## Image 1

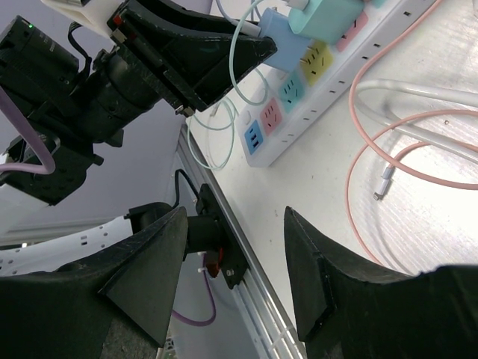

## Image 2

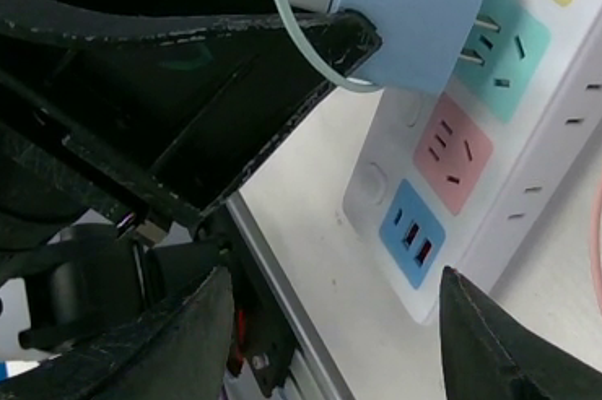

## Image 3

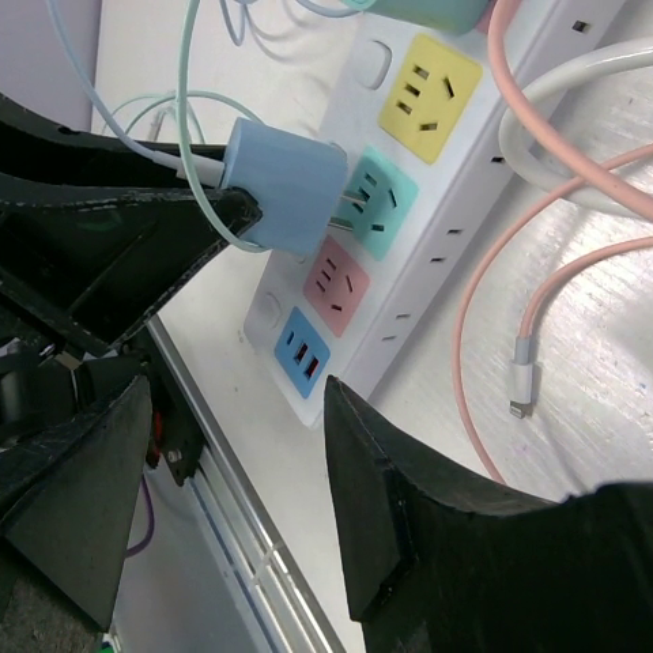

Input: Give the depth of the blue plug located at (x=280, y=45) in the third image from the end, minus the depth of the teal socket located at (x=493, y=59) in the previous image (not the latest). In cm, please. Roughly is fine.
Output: 5 centimetres
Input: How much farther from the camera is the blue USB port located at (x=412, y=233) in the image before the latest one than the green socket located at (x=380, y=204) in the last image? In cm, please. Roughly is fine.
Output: 5 centimetres
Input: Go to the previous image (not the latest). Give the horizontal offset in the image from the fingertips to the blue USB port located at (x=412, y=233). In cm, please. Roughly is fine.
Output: right by 3 centimetres
